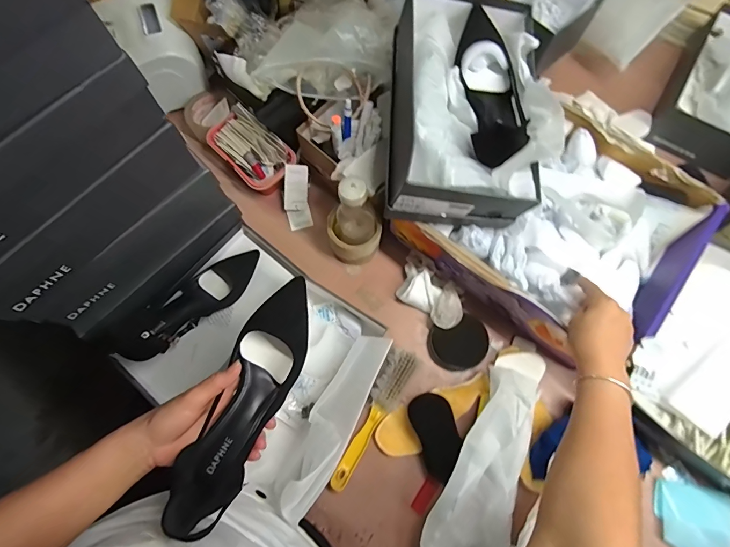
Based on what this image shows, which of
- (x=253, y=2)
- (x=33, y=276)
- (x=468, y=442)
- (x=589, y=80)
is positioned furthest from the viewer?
(x=589, y=80)

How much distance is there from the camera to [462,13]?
0.56m

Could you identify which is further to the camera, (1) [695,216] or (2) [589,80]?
(2) [589,80]

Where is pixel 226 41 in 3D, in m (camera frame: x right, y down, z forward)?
(-0.255, -0.426, 0.718)

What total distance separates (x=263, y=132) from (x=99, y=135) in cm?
33.2

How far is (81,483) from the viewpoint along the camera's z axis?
0.35 metres

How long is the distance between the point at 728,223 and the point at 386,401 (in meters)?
0.63

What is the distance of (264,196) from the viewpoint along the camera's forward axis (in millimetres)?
731

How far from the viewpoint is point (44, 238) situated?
426 millimetres

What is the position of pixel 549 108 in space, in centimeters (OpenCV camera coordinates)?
(22.2, -19.9, 47.2)

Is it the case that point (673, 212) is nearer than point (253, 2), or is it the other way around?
point (673, 212)

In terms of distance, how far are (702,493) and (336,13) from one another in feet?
3.15

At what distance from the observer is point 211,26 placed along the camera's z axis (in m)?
0.71

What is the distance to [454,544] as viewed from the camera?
1.817 feet

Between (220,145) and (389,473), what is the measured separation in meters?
0.64

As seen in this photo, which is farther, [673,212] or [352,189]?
[673,212]

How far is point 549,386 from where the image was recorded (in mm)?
641

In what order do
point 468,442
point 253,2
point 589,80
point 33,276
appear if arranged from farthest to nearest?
point 589,80 → point 253,2 → point 468,442 → point 33,276

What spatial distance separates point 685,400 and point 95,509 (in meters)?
0.78

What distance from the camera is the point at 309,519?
1.887ft

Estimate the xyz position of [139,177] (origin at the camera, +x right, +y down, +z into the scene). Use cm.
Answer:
(-27.5, -11.8, 47.8)

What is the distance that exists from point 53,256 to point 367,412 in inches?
18.28

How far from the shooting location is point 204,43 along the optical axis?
0.74 metres
